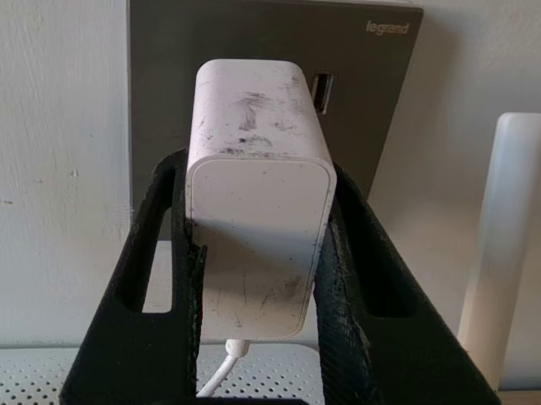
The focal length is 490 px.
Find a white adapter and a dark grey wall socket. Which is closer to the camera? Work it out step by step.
White adapter: pixel (261, 175), depth: about 9.6 cm
Dark grey wall socket: pixel (347, 40), depth: about 14.5 cm
Comparison: 9.6 < 14.5
Closer: white adapter
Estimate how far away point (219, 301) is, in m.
0.116
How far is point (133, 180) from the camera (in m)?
0.171
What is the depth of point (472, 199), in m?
0.198
